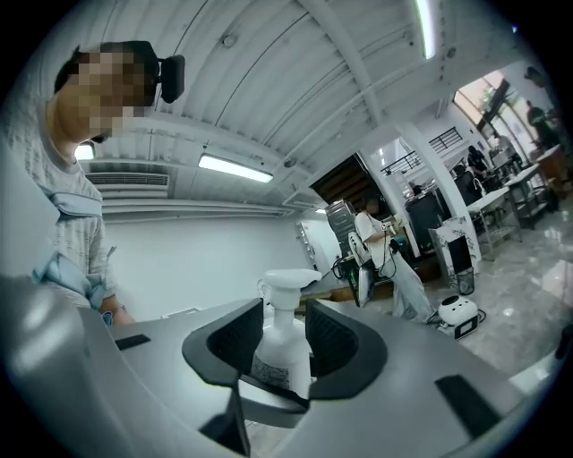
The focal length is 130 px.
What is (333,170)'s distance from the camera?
2904mm

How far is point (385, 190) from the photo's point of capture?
2036mm

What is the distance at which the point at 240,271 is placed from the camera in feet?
8.393

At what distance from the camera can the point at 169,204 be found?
1.712m

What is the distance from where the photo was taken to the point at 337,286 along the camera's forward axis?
2.688 m

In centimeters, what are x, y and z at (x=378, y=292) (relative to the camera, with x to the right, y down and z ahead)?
(168.9, 107.1, 200.6)

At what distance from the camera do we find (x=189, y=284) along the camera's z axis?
1.860 meters

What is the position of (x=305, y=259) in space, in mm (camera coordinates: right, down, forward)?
(694, 870, 4145)

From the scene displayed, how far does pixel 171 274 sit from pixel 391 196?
391.0 cm

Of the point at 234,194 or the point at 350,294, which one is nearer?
the point at 350,294

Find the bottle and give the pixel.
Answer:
(281, 350)

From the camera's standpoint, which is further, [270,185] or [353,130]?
[270,185]

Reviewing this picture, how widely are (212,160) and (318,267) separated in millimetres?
4061

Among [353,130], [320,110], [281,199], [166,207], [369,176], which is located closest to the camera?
[320,110]

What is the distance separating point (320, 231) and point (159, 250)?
197.05 inches

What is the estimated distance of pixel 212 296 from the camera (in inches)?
79.41

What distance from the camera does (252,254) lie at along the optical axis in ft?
9.551

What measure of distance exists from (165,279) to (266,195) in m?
2.713
